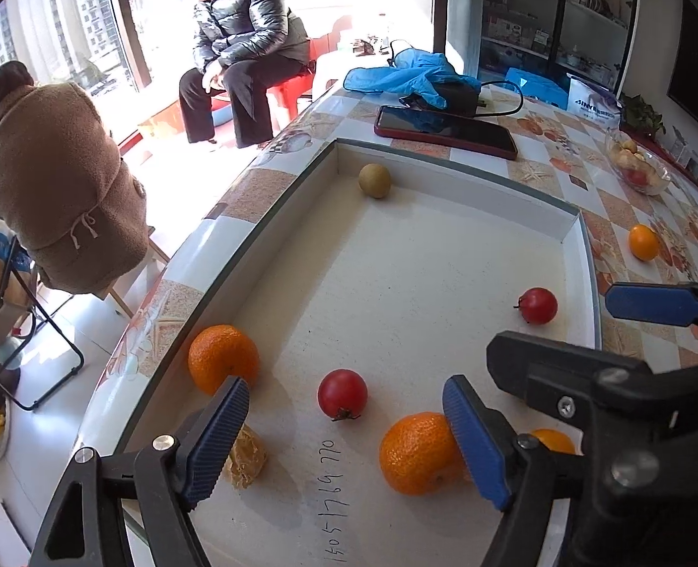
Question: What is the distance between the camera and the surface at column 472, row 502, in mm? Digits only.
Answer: 109

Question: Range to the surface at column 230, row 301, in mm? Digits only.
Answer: 166

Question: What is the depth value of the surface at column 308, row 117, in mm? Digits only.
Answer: 325

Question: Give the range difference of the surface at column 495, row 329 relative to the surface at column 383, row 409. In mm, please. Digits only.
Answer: 24

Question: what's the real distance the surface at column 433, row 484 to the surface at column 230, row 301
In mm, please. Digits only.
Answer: 140

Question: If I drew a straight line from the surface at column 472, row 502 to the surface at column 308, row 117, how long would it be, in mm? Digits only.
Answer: 387

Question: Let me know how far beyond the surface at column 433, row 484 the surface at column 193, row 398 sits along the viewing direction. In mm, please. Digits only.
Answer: 46

